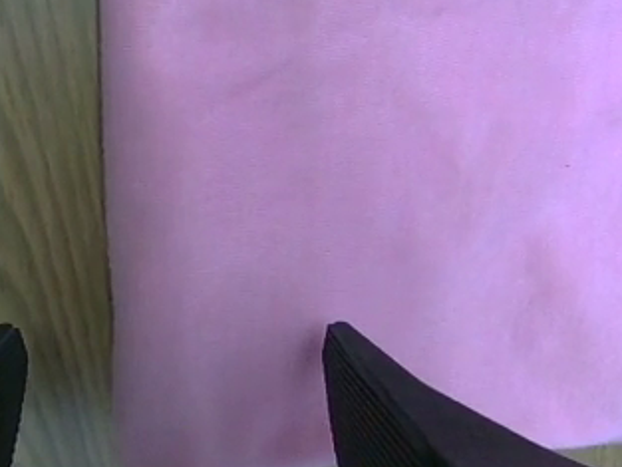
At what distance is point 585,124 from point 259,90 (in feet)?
0.231

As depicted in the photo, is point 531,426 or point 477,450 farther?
point 531,426

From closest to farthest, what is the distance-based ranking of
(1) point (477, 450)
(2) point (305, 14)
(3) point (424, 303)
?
(1) point (477, 450) → (2) point (305, 14) → (3) point (424, 303)

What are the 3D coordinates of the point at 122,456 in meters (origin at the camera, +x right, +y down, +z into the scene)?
(-0.041, 0.049, 0.167)

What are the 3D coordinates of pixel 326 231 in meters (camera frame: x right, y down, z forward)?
(0.003, 0.000, 0.167)

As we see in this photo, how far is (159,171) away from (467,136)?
2.54 inches

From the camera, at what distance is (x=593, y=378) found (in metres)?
0.194

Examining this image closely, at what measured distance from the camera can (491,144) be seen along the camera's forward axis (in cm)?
17.1

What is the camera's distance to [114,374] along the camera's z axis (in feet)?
0.537

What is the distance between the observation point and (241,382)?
0.165 metres

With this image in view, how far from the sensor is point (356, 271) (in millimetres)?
170

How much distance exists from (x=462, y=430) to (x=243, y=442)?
81mm

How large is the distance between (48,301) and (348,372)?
2.62 inches

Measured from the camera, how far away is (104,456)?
0.169 meters

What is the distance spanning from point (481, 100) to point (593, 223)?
0.129 ft

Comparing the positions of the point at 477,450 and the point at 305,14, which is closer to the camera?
the point at 477,450

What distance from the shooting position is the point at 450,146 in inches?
6.67

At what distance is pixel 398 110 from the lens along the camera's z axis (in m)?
0.165

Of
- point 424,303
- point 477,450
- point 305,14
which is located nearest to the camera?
point 477,450

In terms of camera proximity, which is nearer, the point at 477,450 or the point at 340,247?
the point at 477,450

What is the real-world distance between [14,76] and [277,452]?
0.095 m

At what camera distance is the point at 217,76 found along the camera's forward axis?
0.504ft

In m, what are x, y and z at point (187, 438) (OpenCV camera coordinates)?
(-0.026, 0.043, 0.164)
